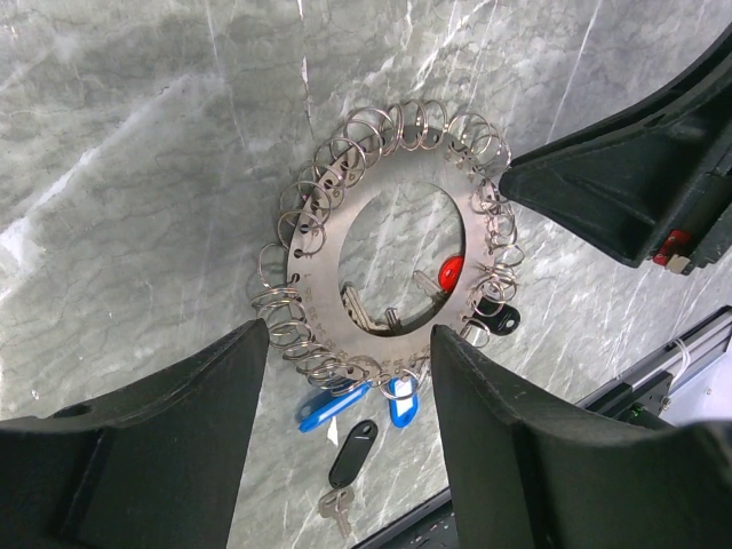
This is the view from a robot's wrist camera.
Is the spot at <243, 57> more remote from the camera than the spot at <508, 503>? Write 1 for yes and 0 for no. 1
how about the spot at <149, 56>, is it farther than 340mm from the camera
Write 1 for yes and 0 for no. 0
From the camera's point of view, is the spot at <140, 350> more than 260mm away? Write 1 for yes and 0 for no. 0
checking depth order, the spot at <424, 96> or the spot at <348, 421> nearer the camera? spot at <424, 96>
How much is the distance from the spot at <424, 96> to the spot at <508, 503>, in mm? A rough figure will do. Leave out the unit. 193
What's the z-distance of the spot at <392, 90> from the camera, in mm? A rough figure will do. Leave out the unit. 207
